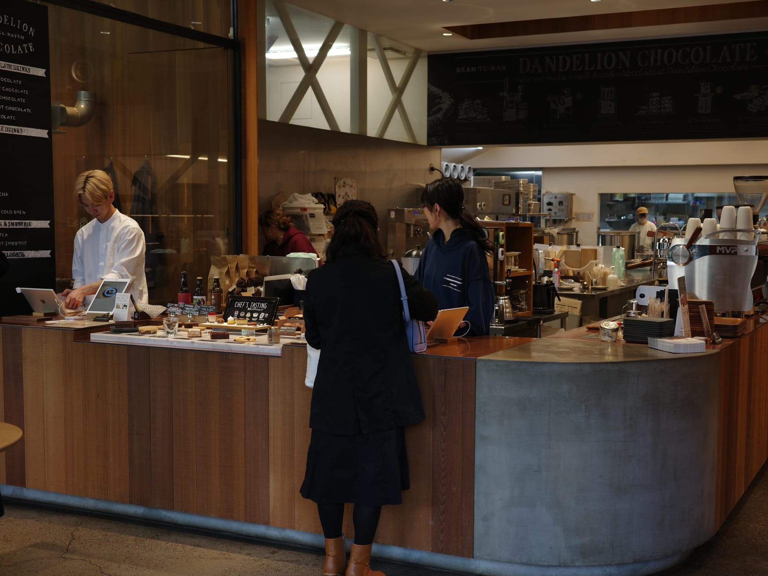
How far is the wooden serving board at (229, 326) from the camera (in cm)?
410.5
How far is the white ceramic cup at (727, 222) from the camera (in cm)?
438.7
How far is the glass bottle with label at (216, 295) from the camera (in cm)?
511.7
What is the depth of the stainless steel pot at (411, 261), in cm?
646.9
